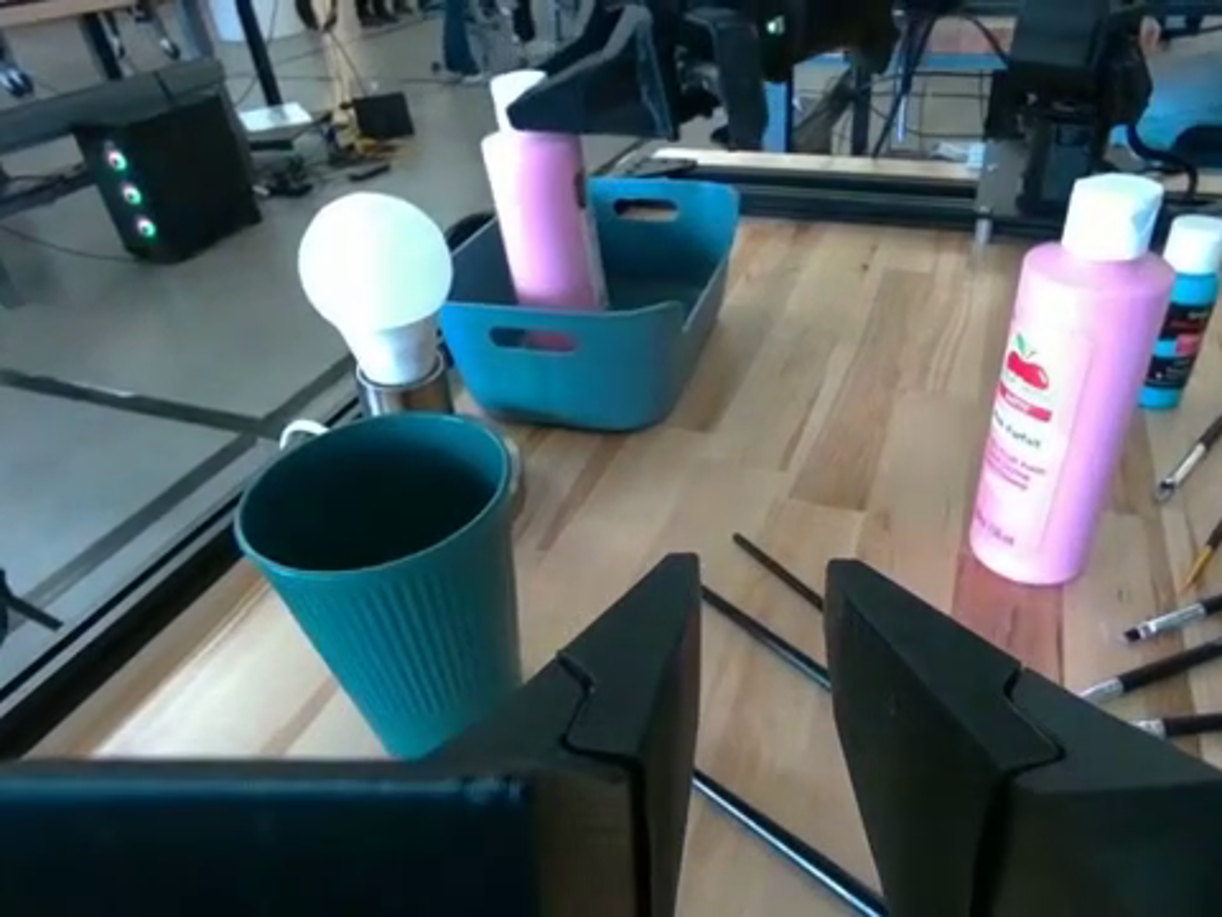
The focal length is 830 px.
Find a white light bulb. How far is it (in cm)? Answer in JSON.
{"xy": [372, 253], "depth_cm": 31.6}
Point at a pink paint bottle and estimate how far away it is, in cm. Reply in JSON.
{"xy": [1090, 296], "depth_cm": 27.1}
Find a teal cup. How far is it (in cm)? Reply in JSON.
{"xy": [372, 518], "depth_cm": 29.1}
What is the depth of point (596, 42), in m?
0.414
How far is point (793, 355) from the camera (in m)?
0.518
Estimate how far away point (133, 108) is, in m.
3.083
